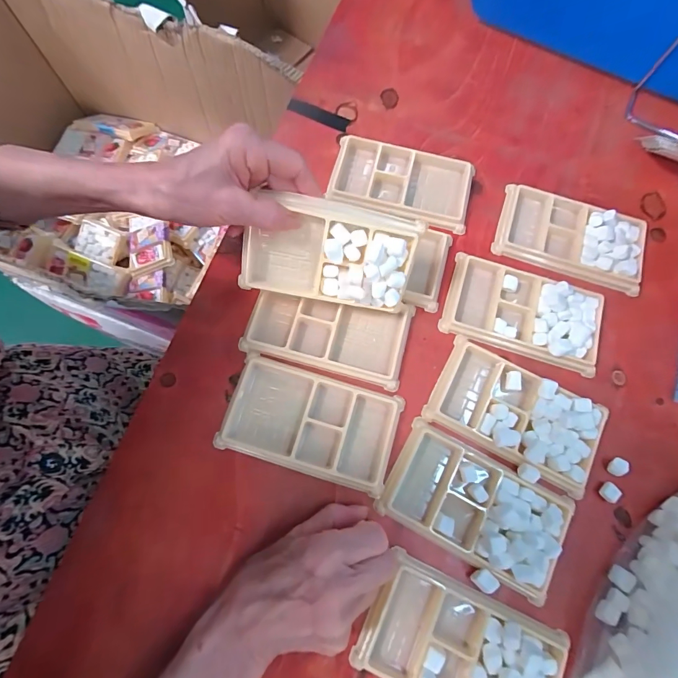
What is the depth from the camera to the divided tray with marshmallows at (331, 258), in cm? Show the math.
Opposite edges: (243, 237), (412, 263)
Actual span parallel to the image plane ~ 13.4 cm
Apparent span = sqrt((412 - 243)**2 + (263 - 237)**2) = 171 px
Focal length ~ 380 px
Depth = focal length * actual span / apparent span = 380 * 13.4 / 171 = 29.8 cm
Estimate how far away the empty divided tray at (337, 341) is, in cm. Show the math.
Opposite edges: (250, 317), (404, 350)
Actual span parallel to the image plane ~ 13.7 cm
Apparent span = sqrt((404 - 250)**2 + (350 - 317)**2) = 157 px
Depth = focal length * actual span / apparent span = 380 * 13.7 / 157 = 33.2 cm
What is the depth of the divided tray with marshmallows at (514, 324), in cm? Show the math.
Opposite edges: (447, 291), (599, 339)
Actual span parallel to the image plane ~ 14.1 cm
Apparent span = sqrt((599 - 447)**2 + (339 - 291)**2) = 159 px
Depth = focal length * actual span / apparent span = 380 * 14.1 / 159 = 33.7 cm
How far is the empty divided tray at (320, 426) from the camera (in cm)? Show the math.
Opposite edges: (229, 400), (391, 452)
Actual span parallel to the image plane ~ 13.6 cm
Apparent span = sqrt((391 - 229)**2 + (452 - 400)**2) = 170 px
Depth = focal length * actual span / apparent span = 380 * 13.6 / 170 = 30.4 cm
